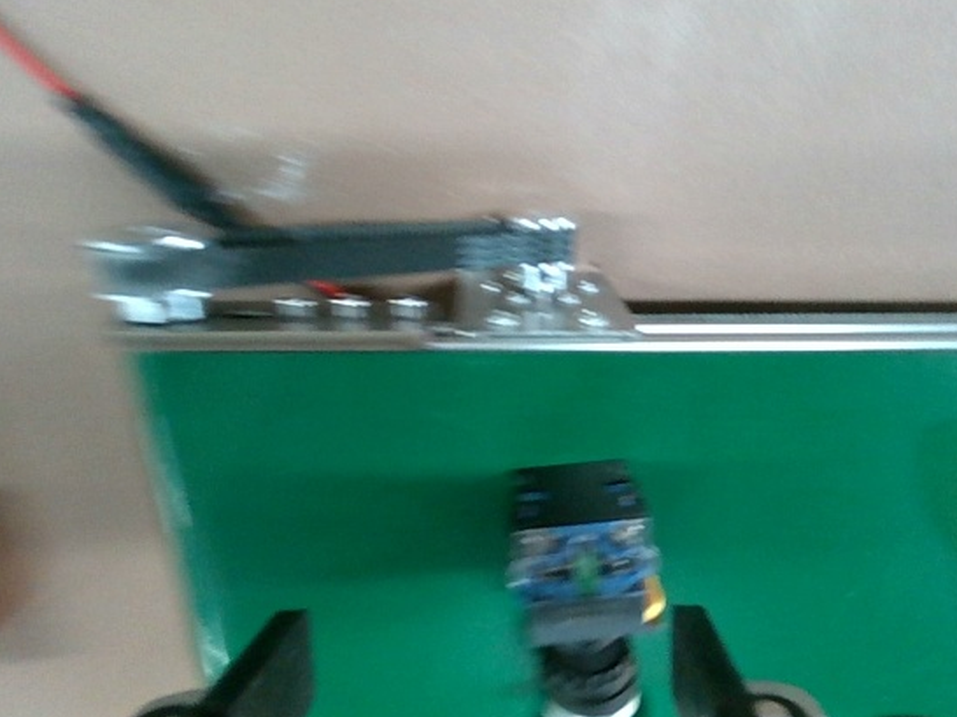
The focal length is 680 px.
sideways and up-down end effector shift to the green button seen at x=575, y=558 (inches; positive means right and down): 0.8, -0.5
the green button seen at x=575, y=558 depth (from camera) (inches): 7.0
